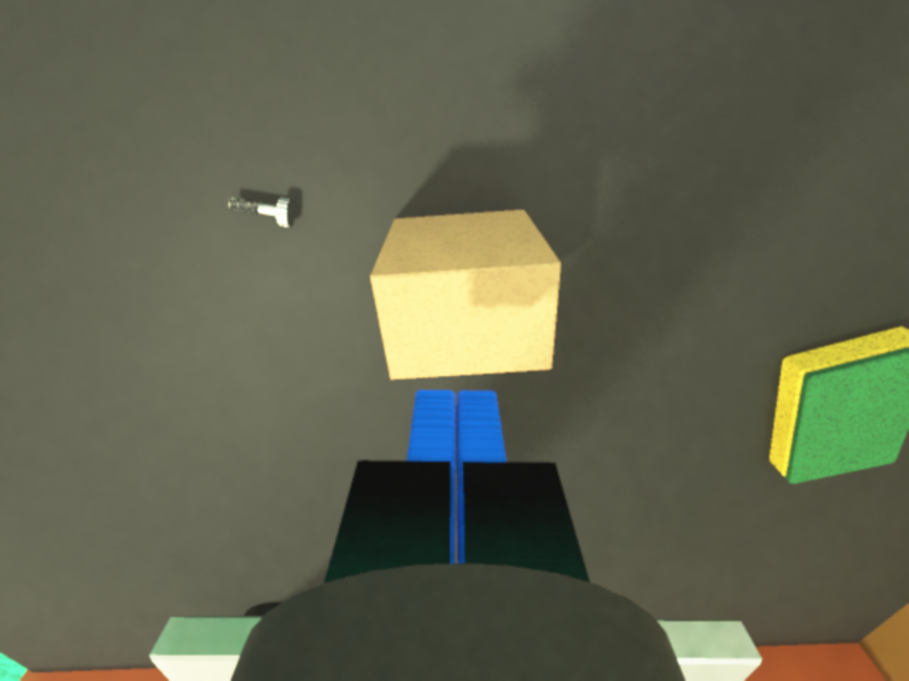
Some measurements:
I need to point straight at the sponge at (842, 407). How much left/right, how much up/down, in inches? right 10.1 / down 3.6
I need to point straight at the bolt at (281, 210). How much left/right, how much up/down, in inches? left 3.4 / up 1.4
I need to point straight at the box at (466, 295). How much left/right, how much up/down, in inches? right 0.2 / up 0.7
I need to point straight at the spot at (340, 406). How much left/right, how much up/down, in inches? left 3.3 / down 4.2
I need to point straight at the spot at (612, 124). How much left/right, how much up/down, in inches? right 3.0 / up 2.8
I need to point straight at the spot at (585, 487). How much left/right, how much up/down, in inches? right 4.5 / down 8.0
